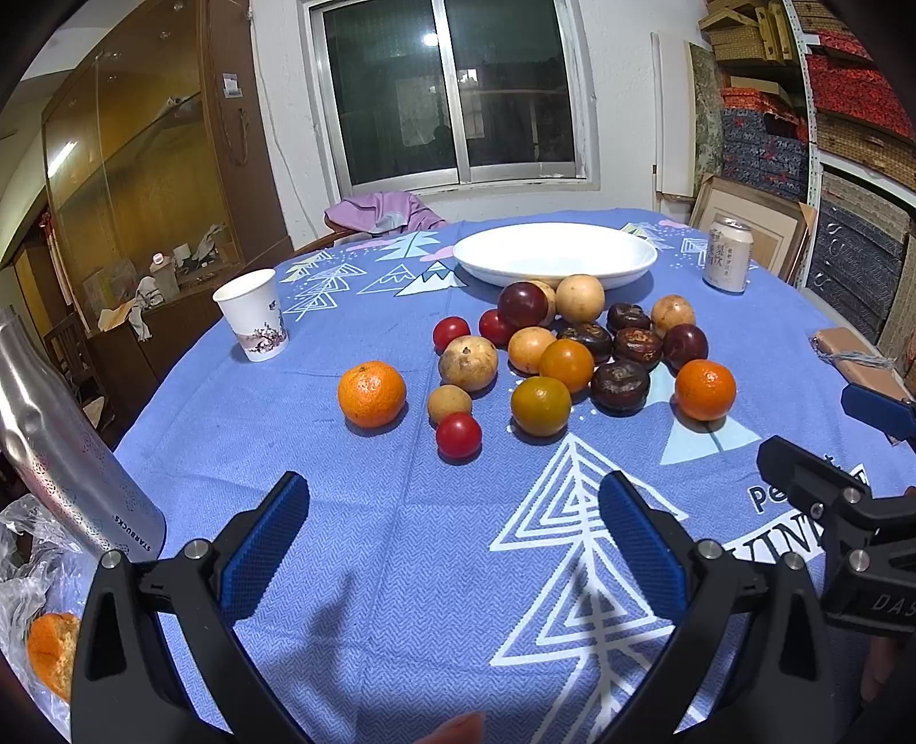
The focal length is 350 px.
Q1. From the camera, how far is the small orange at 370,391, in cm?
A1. Somewhere near 22.2 cm.

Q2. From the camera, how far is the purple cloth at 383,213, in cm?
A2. Somewhere near 110.0 cm.

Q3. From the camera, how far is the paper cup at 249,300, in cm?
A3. Somewhere near 29.9 cm.

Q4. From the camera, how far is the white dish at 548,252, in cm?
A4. Somewhere near 46.8 cm.

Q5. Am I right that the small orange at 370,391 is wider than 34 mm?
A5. yes

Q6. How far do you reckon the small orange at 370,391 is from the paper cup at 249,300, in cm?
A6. Looks like 18.5 cm.

